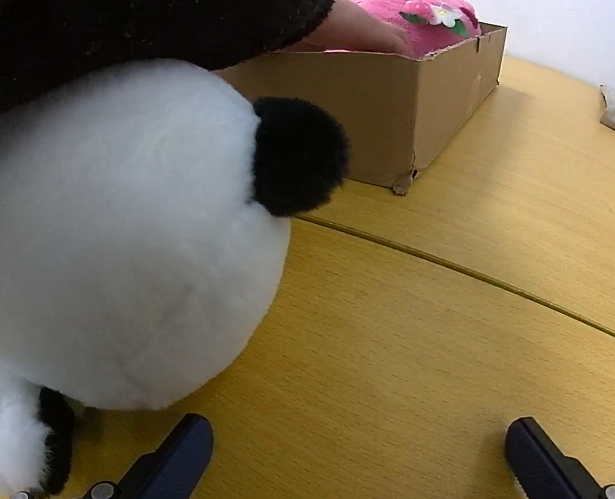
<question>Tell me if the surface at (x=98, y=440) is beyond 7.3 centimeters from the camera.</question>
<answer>yep</answer>
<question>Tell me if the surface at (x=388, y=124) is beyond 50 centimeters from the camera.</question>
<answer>nope</answer>
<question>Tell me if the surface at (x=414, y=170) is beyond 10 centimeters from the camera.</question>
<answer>yep</answer>
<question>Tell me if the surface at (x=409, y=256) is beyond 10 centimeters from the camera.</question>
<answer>yep</answer>
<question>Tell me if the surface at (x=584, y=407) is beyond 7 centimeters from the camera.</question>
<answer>yep</answer>
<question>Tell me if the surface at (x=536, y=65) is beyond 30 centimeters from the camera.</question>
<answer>yep</answer>
